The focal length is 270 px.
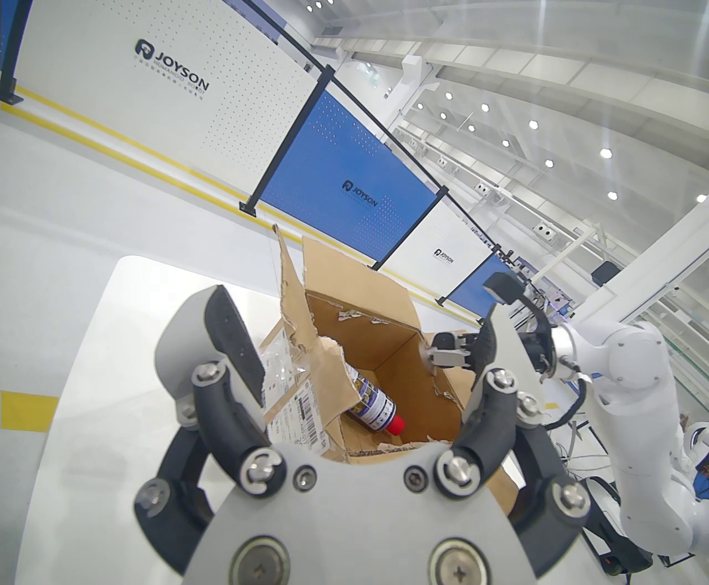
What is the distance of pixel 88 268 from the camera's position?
96.4 cm

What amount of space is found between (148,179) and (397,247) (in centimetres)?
217.3

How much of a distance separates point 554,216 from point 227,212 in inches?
317.15

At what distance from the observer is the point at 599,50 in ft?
15.73

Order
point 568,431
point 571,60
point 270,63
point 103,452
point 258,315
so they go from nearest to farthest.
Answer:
point 103,452, point 258,315, point 270,63, point 568,431, point 571,60

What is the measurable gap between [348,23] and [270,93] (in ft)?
31.80

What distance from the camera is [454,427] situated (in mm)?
462

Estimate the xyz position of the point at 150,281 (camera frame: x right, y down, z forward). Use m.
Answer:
(-0.343, -0.018, 0.416)

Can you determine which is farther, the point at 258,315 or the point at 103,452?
the point at 258,315

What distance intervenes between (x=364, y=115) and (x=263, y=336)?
2246 millimetres

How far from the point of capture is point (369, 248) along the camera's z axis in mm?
2774

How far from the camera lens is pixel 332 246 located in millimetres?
2619

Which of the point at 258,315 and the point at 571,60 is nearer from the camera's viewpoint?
the point at 258,315

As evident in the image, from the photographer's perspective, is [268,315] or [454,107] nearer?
[268,315]

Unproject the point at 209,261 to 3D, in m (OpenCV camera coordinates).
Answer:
(-0.847, -0.177, 1.446)

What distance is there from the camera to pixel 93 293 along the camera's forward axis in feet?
3.01

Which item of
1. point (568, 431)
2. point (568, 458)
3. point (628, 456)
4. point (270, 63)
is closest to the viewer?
point (628, 456)

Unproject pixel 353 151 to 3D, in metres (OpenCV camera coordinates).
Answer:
(-0.068, -1.115, 2.061)

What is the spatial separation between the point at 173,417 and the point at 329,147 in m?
2.10

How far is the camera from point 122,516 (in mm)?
218

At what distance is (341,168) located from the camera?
2.13 m

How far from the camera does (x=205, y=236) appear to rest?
1562 millimetres

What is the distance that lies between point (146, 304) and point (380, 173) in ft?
7.18
